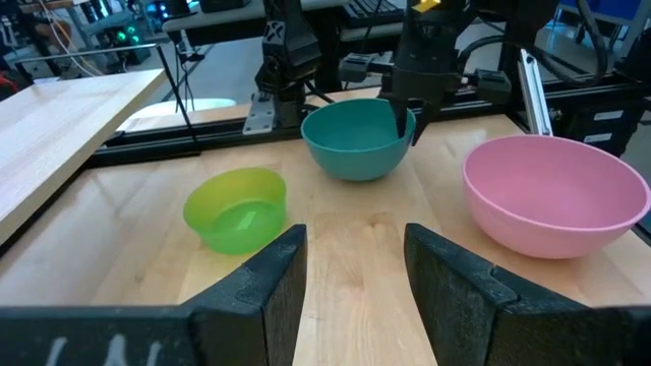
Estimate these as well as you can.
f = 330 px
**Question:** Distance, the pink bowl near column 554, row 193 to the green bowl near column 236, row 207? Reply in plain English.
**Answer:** In the real scene, the pink bowl near column 554, row 193 and the green bowl near column 236, row 207 are separated by 38 cm, point to point.

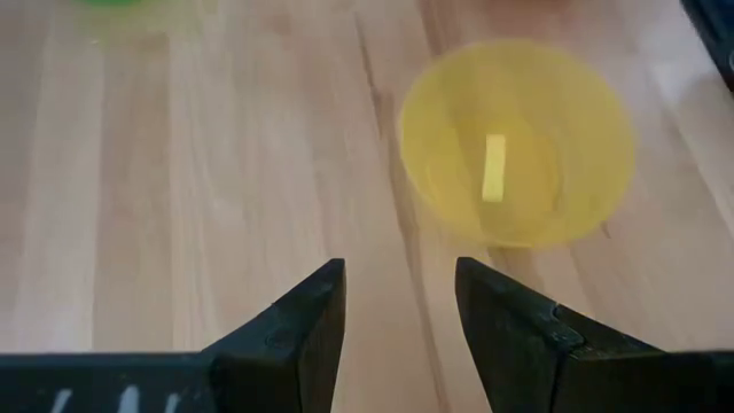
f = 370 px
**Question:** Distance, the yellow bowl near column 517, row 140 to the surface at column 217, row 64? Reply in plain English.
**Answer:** In the real scene, the yellow bowl near column 517, row 140 and the surface at column 217, row 64 are separated by 21 cm, point to point.

